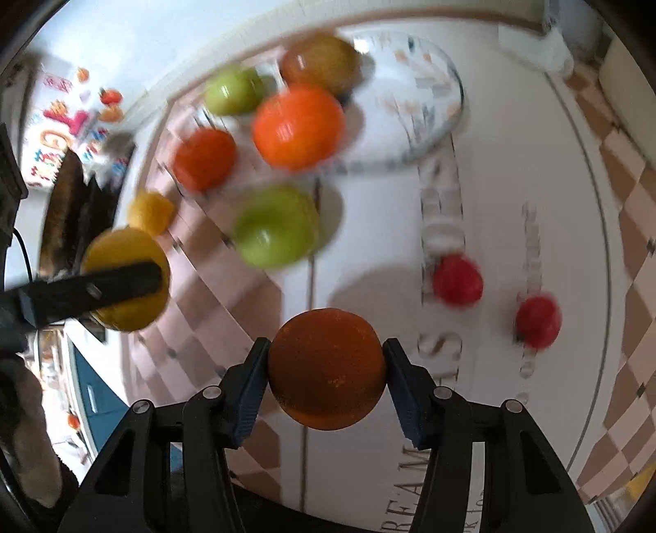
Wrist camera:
As for the dark orange at (326, 369) and the point at (291, 454), the farther away is the point at (291, 454).
The point at (320, 76) sits 13.8 centimetres from the camera.
Of the point at (135, 285) and the point at (515, 312), the one nearer the lens is the point at (135, 285).
